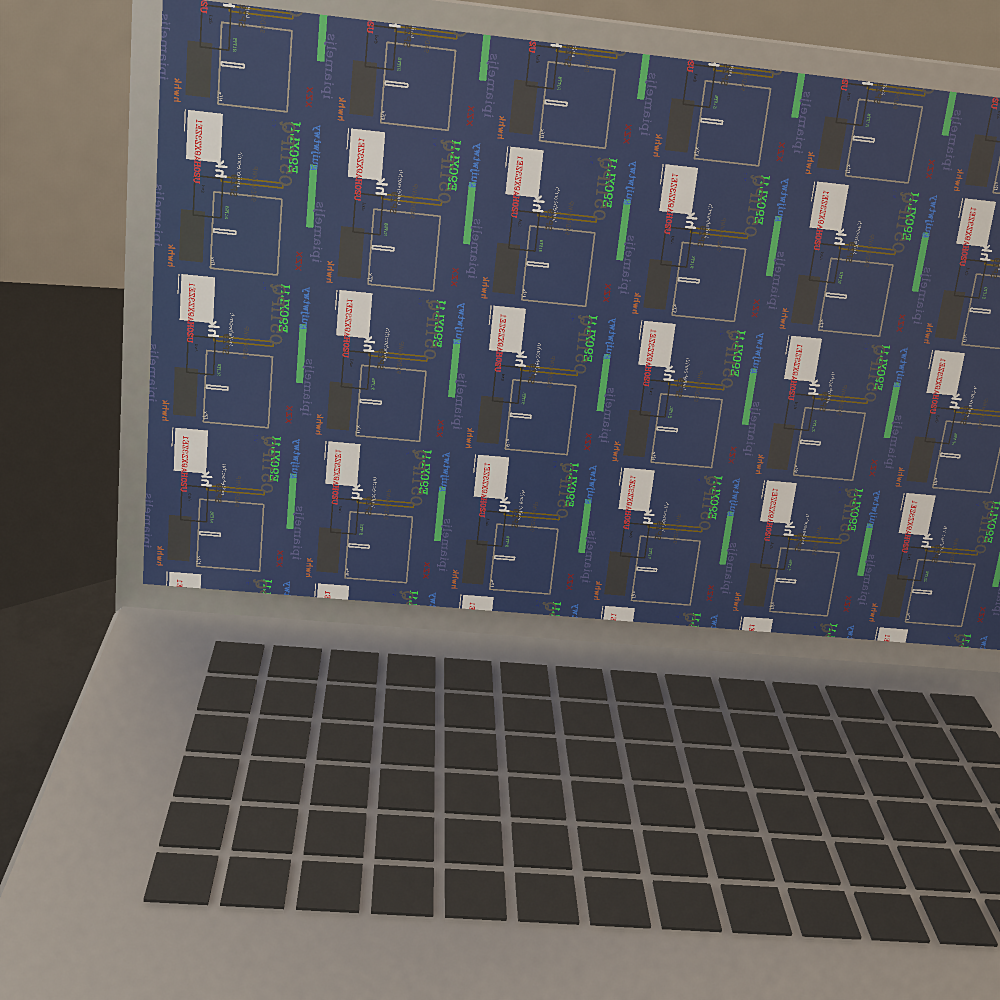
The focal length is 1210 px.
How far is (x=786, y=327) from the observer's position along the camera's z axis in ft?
1.323

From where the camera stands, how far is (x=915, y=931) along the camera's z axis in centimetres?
32.5

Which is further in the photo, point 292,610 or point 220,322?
point 292,610

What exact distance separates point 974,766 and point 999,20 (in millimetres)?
3224

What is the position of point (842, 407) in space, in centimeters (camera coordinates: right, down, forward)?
(11.7, -3.1, 41.2)

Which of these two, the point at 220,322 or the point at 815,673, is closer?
the point at 220,322

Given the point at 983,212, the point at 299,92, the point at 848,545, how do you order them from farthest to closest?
the point at 848,545 > the point at 983,212 > the point at 299,92

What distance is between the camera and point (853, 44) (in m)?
3.075

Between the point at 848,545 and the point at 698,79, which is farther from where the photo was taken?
the point at 848,545

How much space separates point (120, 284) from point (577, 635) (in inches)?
113.18

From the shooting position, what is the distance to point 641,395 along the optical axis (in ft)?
1.331

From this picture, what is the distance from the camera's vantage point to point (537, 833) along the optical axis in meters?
0.340

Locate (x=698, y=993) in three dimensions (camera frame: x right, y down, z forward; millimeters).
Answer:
(49, 122, 300)

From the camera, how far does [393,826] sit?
0.336 m

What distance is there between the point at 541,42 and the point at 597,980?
0.271 m

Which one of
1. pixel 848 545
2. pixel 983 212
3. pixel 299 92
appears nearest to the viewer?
pixel 299 92

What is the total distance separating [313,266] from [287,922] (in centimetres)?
19.9

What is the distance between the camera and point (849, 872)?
13.45 inches

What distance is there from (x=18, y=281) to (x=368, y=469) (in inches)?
114.29

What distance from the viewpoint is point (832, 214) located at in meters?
0.395

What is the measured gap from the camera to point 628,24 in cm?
37.5

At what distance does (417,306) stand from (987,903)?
0.246 metres

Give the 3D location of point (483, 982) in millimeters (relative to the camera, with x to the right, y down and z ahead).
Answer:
(-4, 118, 295)
